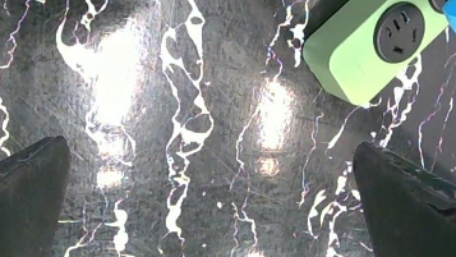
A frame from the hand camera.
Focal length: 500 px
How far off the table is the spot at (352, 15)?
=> Its height is 17 millimeters.
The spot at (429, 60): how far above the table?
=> Its height is 0 millimeters.
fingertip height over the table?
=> I'd estimate 130 millimeters.
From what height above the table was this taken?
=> It's 255 millimeters up.
